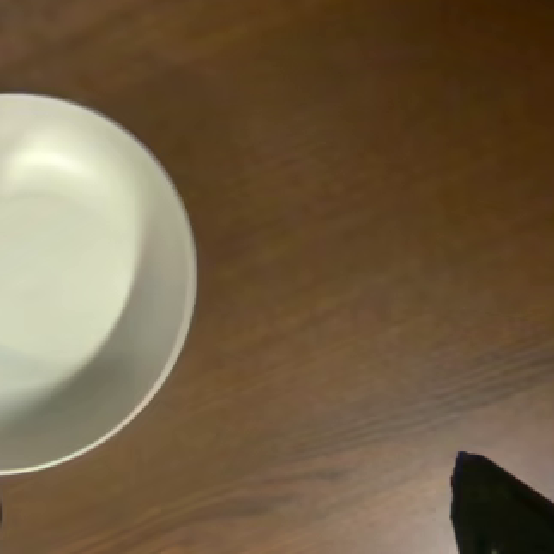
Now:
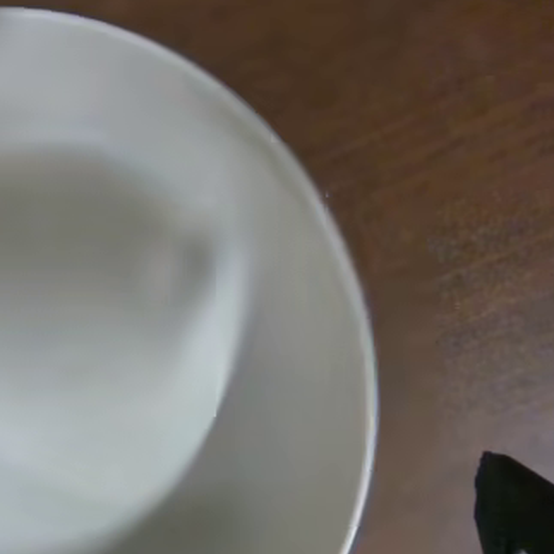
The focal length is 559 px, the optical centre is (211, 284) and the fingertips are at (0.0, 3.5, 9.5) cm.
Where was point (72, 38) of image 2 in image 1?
[73, 115]
